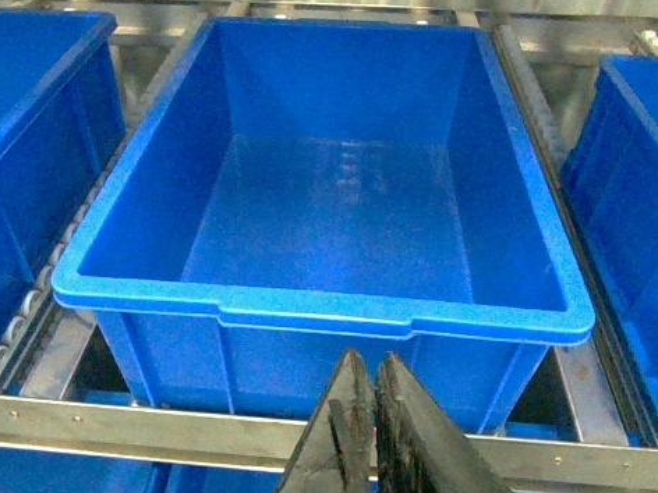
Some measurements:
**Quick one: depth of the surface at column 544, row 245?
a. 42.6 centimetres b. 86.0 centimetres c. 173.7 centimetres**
a

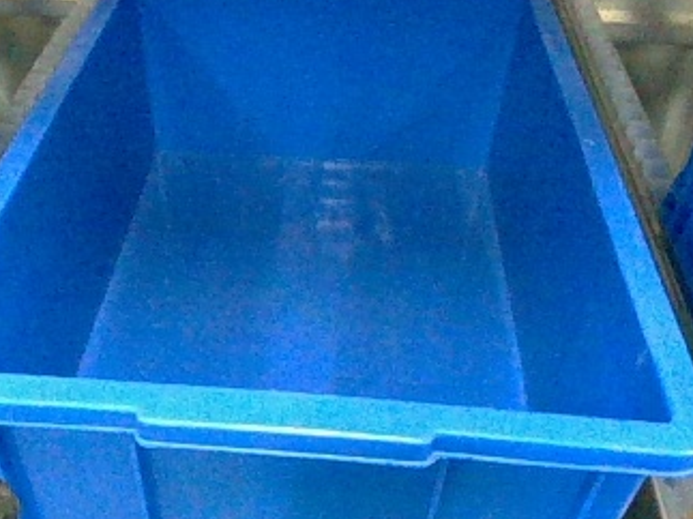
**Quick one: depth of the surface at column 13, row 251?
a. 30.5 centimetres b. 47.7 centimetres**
b

